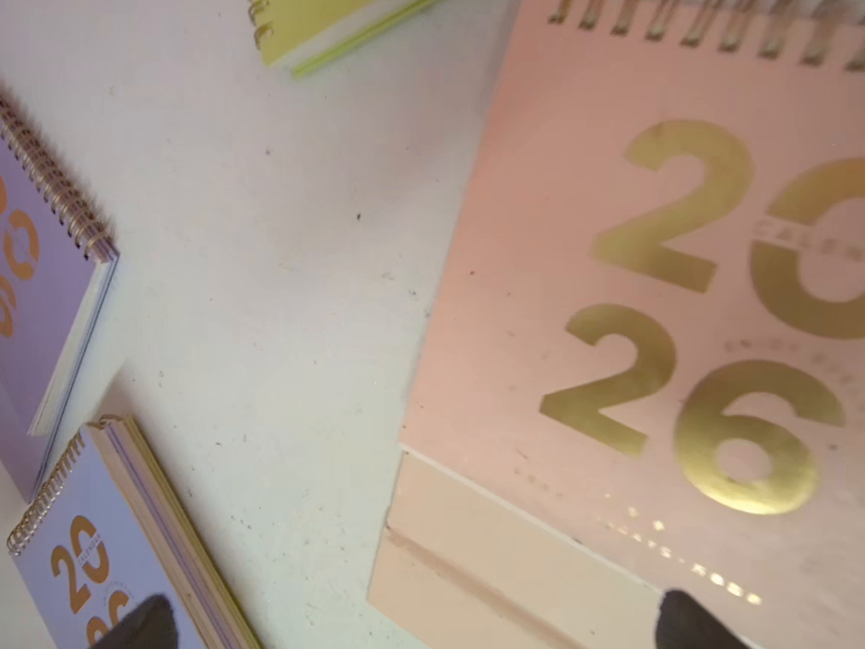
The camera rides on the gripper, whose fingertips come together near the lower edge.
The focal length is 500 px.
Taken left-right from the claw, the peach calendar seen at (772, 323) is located 9.3 centimetres right.
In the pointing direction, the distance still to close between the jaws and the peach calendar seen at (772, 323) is 5.8 centimetres.
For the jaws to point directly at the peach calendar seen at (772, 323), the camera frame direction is up.
